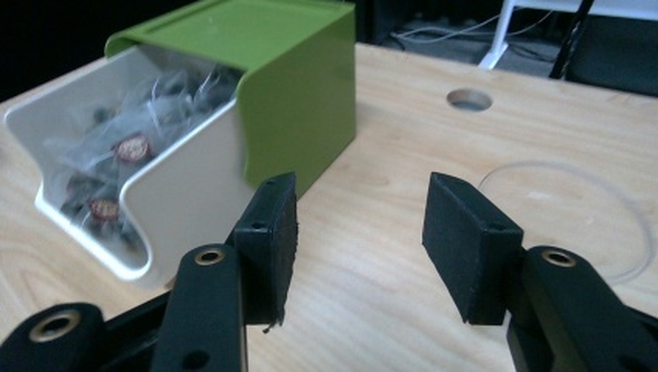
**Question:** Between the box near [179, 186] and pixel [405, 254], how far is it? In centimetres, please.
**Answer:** The straight-line distance between pixel [405, 254] and the box near [179, 186] is 16.2 centimetres.

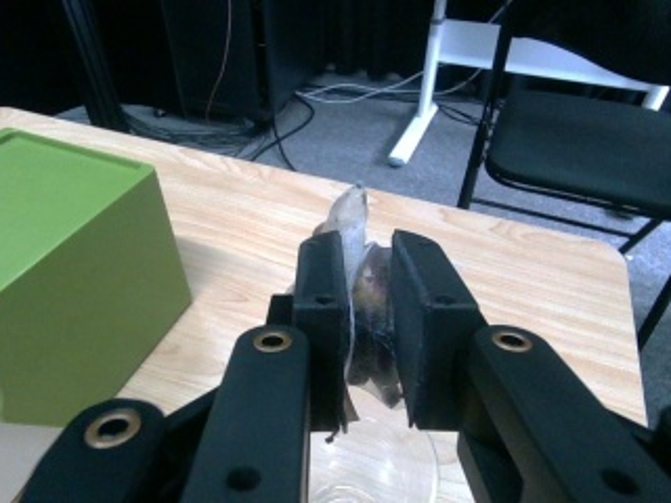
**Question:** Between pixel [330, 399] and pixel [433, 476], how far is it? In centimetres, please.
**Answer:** The straight-line distance between pixel [433, 476] and pixel [330, 399] is 22.2 centimetres.

